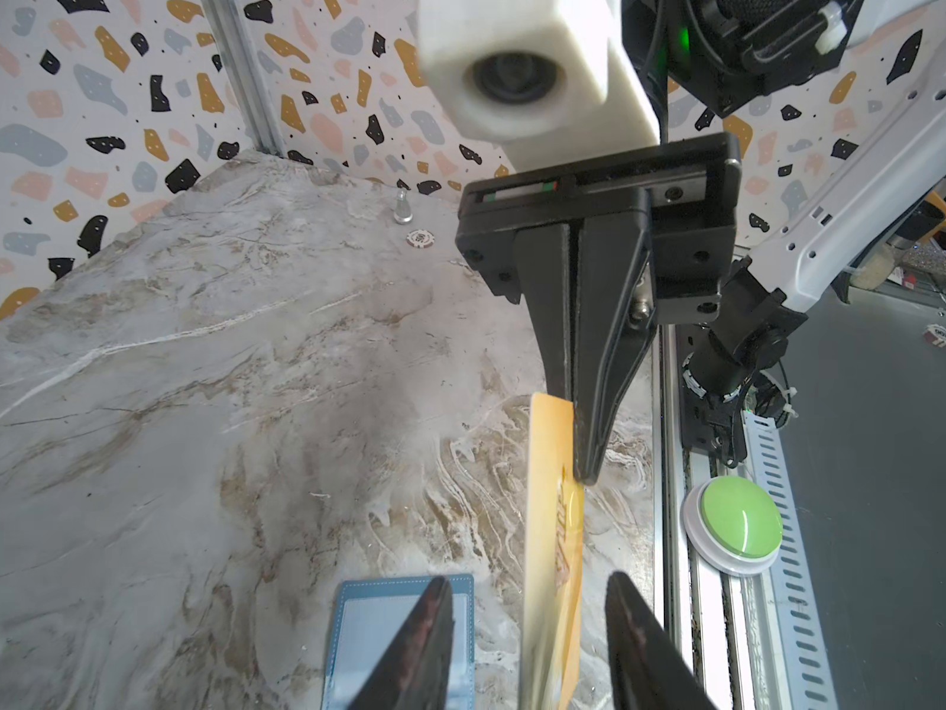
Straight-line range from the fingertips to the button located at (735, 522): 33.8 cm.
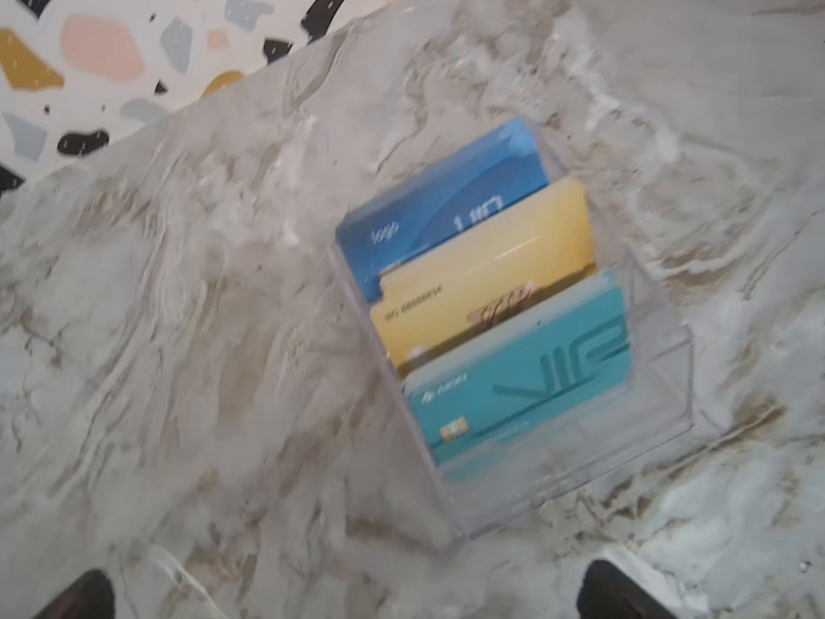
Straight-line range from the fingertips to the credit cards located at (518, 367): 11.1 cm.
